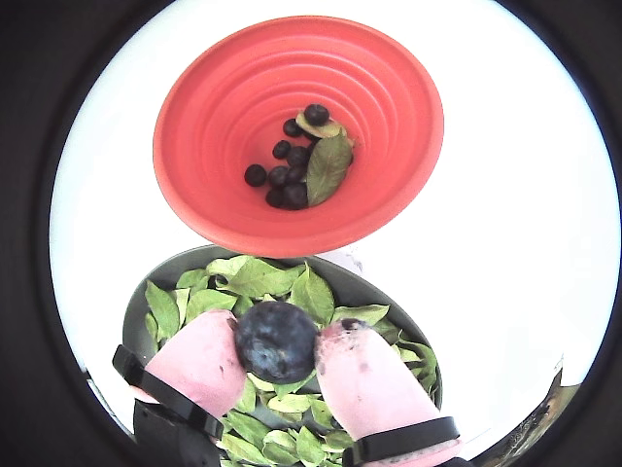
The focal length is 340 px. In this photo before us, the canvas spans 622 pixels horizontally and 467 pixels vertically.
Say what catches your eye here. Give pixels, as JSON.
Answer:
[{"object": "matt-skinned blueberry", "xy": [275, 341]}, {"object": "red cup", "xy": [390, 118]}]

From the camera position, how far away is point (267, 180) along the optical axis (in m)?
0.195

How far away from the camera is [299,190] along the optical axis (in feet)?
0.599

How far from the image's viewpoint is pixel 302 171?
186 millimetres
